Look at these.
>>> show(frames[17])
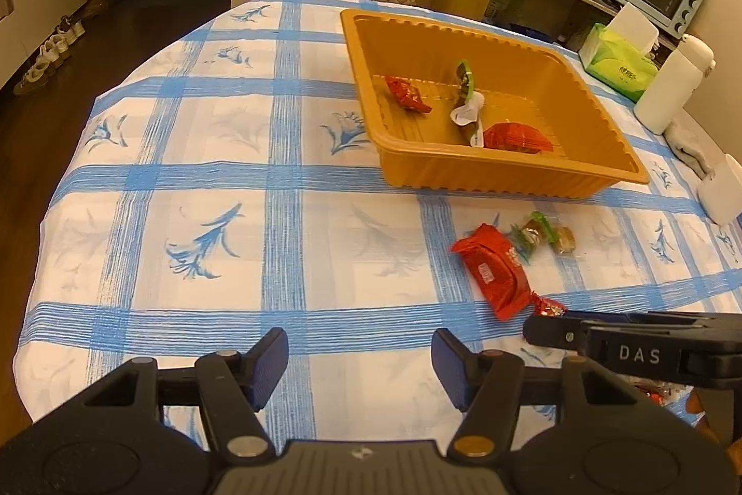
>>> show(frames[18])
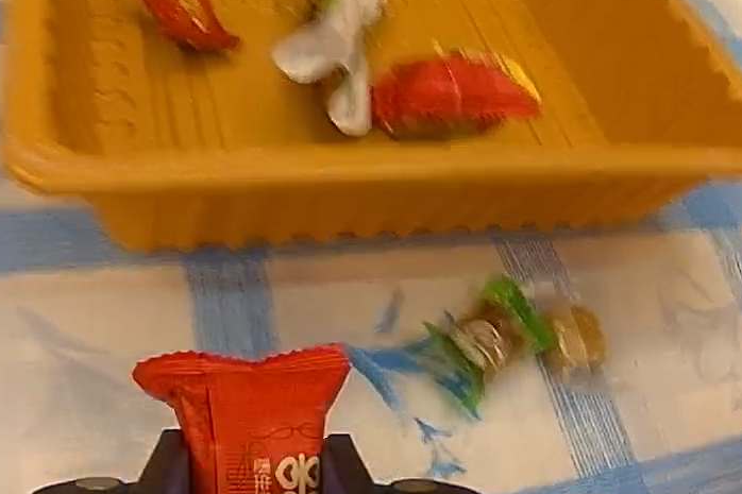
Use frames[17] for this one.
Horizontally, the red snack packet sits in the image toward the right.
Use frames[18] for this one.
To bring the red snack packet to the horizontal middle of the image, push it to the right.
